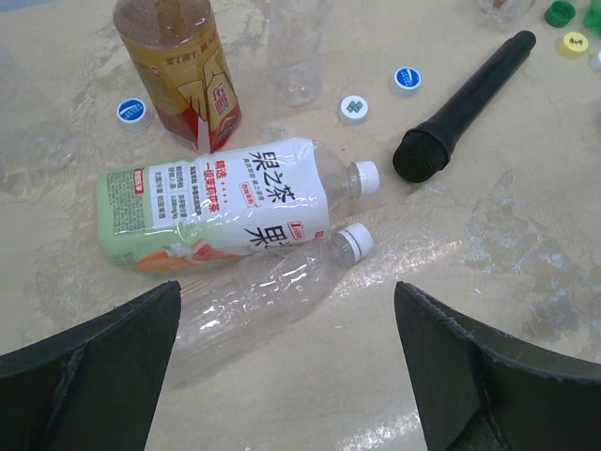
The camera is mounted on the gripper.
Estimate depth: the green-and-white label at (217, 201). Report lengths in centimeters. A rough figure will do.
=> It's about 27 centimeters away.
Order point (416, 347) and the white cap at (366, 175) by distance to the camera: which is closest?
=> Point (416, 347) is the nearer one.
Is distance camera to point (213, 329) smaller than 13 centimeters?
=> no
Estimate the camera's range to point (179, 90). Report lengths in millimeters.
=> 275 millimeters.
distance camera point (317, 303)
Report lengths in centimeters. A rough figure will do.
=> 33 centimeters from the camera.
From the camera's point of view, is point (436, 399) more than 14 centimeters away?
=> no
